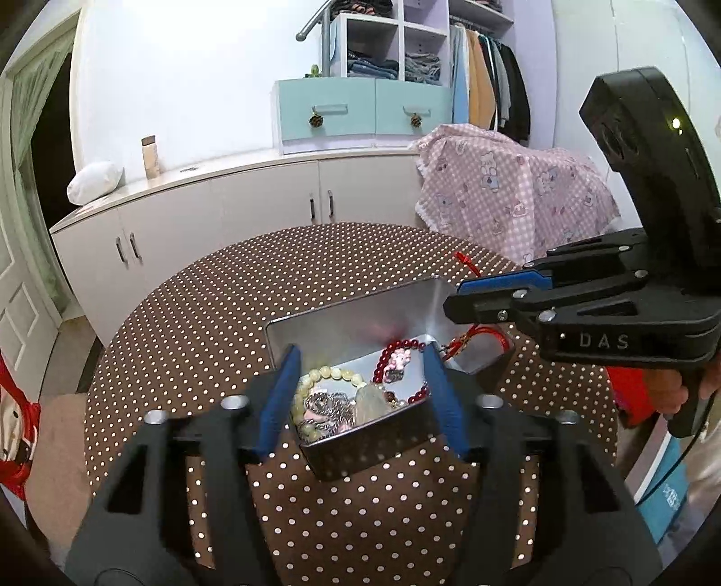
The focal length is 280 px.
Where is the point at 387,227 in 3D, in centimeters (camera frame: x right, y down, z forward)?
(4.3, -8.6, 46.5)

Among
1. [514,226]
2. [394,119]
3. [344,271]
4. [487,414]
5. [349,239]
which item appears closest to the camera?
[487,414]

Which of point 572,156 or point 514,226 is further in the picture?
point 572,156

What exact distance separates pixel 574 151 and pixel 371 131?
96.9cm

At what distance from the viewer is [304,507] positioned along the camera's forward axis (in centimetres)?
12.4

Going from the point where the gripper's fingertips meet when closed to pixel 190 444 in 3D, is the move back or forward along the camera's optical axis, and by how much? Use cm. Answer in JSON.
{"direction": "back", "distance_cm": 7.3}

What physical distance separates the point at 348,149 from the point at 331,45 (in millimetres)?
450

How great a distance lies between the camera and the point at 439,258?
37.6 centimetres

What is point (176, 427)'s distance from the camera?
61mm

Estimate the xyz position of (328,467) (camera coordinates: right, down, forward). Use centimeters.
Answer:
(-1.8, 10.3, 12.6)

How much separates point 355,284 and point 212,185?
72.7cm

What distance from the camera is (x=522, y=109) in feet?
3.363

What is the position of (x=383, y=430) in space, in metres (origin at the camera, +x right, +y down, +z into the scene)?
(0.010, 0.075, 0.123)

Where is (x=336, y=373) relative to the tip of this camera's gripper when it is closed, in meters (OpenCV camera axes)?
(-0.020, 0.039, 0.078)

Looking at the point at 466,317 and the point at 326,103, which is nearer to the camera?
the point at 466,317

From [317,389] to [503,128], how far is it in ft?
4.538

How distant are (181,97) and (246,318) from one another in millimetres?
1284

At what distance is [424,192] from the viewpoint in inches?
41.57

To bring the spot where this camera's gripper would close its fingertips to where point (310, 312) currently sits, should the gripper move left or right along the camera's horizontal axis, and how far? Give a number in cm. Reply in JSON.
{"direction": "left", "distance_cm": 3.5}

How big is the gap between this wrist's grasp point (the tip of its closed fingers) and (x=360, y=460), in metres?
0.071

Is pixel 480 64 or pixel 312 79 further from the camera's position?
pixel 480 64

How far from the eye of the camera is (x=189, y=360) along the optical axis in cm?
21.9

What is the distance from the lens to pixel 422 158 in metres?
0.996

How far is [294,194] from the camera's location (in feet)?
2.961

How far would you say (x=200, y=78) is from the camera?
34.02 inches

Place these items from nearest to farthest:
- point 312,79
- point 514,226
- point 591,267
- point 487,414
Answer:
point 487,414, point 591,267, point 514,226, point 312,79

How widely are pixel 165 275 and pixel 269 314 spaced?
2.773 ft
